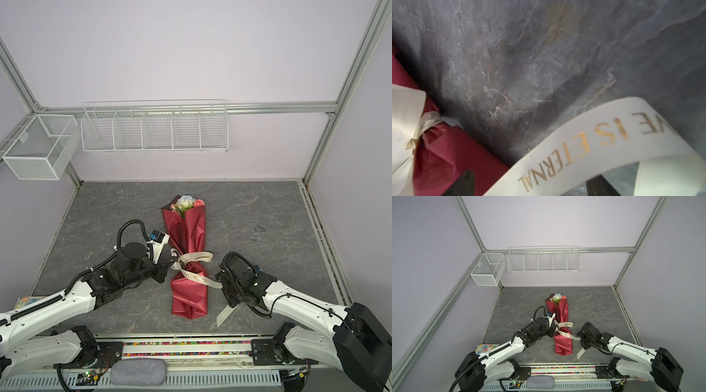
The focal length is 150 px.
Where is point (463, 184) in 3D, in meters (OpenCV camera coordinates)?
(-0.042, 0.040, 0.074)

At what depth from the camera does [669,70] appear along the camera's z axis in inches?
2.84

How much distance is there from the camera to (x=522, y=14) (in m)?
0.09

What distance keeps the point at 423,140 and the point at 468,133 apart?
51 millimetres

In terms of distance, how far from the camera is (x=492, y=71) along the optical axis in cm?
11.9

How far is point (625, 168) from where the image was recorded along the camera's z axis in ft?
0.35

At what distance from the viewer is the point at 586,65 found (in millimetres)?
85

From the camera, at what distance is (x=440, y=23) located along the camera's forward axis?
11.8 cm

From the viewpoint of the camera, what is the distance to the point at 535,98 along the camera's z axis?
112 millimetres

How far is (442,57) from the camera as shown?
14.0cm

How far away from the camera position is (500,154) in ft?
0.58

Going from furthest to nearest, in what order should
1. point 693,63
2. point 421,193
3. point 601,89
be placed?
point 421,193
point 601,89
point 693,63

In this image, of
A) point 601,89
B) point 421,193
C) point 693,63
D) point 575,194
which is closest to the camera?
point 693,63

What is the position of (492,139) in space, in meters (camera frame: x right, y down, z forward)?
(-0.063, 0.043, 0.168)

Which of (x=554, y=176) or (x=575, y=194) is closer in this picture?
(x=554, y=176)

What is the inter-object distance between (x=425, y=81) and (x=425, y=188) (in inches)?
4.98

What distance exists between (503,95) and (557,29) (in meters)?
0.07

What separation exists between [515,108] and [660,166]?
0.10m

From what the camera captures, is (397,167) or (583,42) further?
(397,167)

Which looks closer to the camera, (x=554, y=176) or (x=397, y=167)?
(x=554, y=176)

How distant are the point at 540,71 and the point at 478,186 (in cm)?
9.8

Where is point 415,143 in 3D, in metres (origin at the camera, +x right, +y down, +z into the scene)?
(-0.130, 0.041, 0.138)

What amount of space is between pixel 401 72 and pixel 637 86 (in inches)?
8.10
